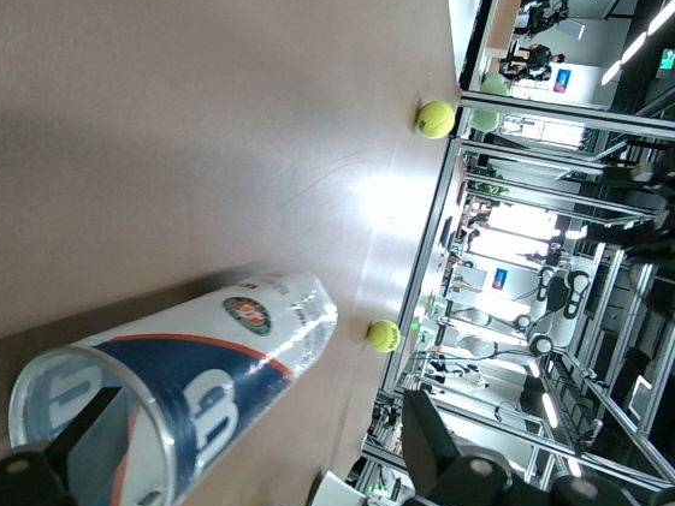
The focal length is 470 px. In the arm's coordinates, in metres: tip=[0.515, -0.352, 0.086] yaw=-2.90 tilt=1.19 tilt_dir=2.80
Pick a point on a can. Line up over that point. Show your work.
Can: pixel (202, 365)
Spot straight below the gripper: (170, 376)
Gap right in the picture ≈ 0.016 m
Gap up in the picture ≈ -0.010 m (as if seen from straight overhead; perspective puts the point's pixel above the landing spot)
Picture right, in the arm's axes = (cos(yaw), sin(yaw)) = (cos(-2.90), sin(-2.90)) = (-0.971, -0.239)
Picture up, in the arm's axes = (-sin(yaw), cos(yaw)) = (0.239, -0.971)
Move = gap right · picture right + gap up · picture up = 0.016 · (-0.971, -0.239) + (-0.010) · (0.239, -0.971) = (-0.018, 0.006) m
Goal = tip + move = (0.515, -0.352) + (-0.018, 0.006) = (0.497, -0.346) m
Distance to move = √((-0.018)² + 0.006²) = 0.019 m
Lined up before the move (within 0.02 m)? 0.019 < 0.02, so yes
